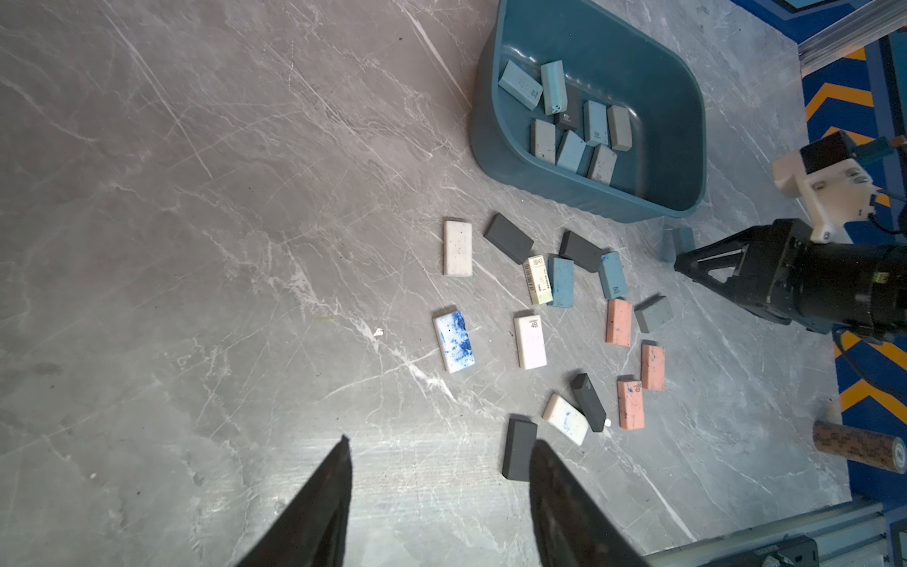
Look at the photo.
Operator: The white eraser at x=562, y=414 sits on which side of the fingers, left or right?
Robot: Right.
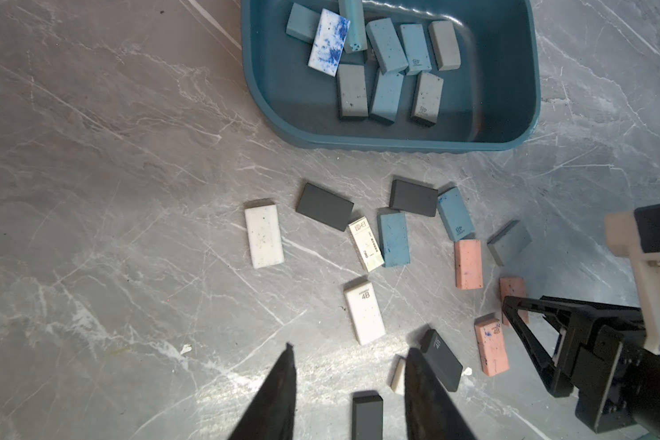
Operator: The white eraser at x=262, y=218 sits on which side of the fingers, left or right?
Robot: Left.
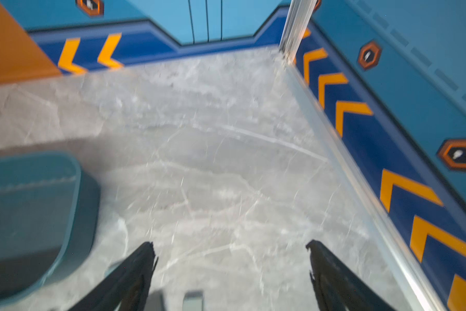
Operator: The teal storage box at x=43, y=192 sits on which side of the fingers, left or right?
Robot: Left.
